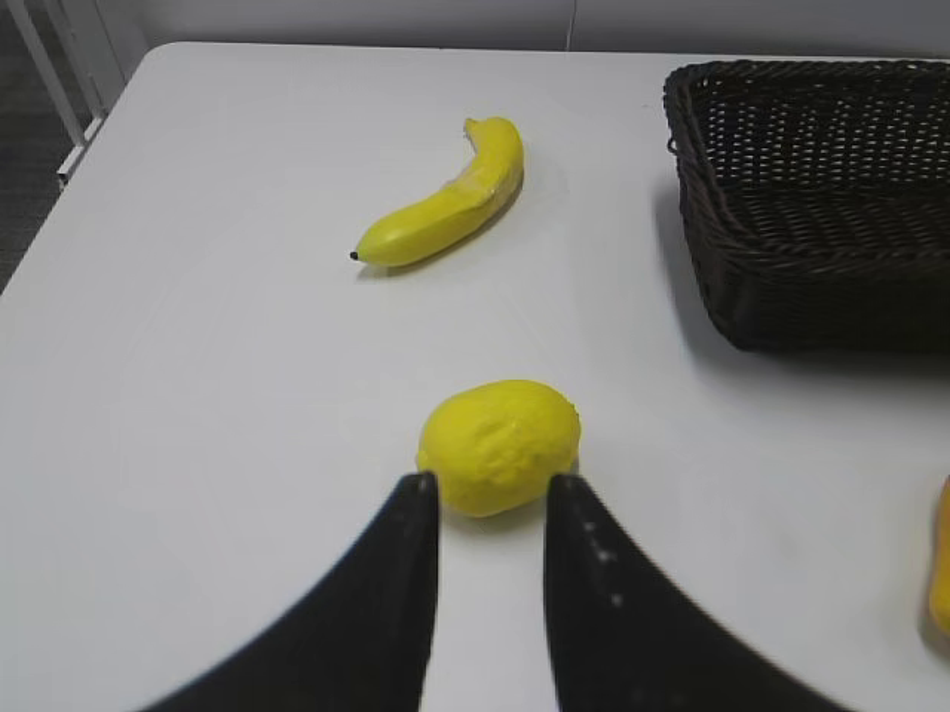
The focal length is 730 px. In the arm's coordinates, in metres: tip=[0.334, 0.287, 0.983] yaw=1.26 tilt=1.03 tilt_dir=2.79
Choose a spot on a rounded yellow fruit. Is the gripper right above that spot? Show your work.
Rounded yellow fruit: at (498, 447)
Going straight down, the gripper lands: below the image
Error right in the image ≈ 0.017 m
Error up in the image ≈ 0.122 m
Image right, in the arm's axes = (cos(yaw), sin(yaw)) = (cos(1.26), sin(1.26)) = (0.306, 0.952)
Image up, in the arm's axes = (-sin(yaw), cos(yaw)) = (-0.952, 0.306)
Move = error right · image right + error up · image up = 0.017 · (0.306, 0.952) + 0.122 · (-0.952, 0.306) = (-0.111, 0.054) m
Target = tip + move = (0.334, 0.287) + (-0.111, 0.054) = (0.223, 0.341) m
Distance to move = √((-0.111)² + 0.054²) = 0.123 m
Lined up (within 0.02 m)? 0.123 ≥ 0.02, so no
